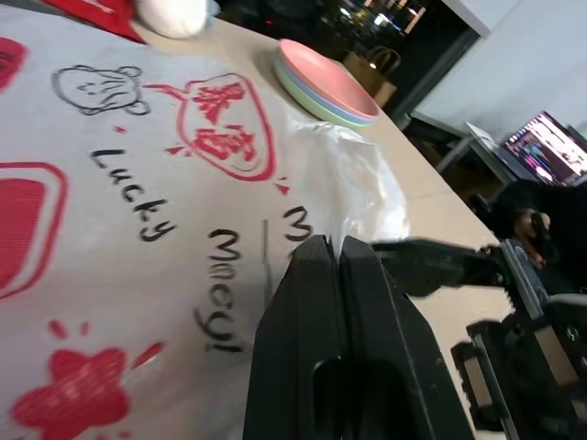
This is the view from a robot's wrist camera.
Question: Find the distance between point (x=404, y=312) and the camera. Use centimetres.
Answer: I'd say 6.6cm.

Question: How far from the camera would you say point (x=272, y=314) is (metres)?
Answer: I'd estimate 0.070m.

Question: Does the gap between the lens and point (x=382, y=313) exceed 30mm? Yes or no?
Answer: Yes.

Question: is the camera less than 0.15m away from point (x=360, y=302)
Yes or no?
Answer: Yes.

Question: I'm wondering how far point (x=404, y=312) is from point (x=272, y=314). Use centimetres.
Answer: Around 2.4cm.

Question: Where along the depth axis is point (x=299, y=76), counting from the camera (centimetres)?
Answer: That's 49.4cm.

